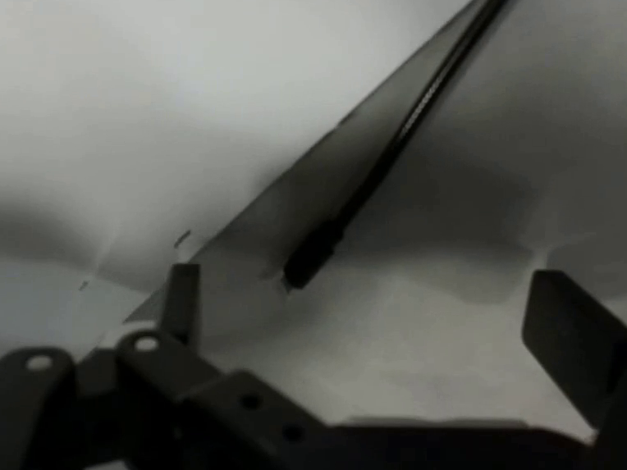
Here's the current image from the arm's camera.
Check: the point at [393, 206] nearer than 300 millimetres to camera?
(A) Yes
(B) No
(A) Yes
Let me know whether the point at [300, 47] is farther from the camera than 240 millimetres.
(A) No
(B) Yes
(A) No
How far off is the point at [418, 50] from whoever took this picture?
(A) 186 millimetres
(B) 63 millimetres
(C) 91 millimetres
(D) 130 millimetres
(D) 130 millimetres
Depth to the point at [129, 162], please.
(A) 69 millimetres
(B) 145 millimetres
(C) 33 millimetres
(B) 145 millimetres
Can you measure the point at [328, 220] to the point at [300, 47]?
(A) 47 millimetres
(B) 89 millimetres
(A) 47 millimetres
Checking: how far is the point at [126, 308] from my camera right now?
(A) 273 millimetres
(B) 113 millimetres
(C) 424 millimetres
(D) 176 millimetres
(D) 176 millimetres
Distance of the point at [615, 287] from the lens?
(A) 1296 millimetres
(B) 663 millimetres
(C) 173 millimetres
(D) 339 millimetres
(C) 173 millimetres
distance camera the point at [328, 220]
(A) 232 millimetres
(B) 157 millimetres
(B) 157 millimetres
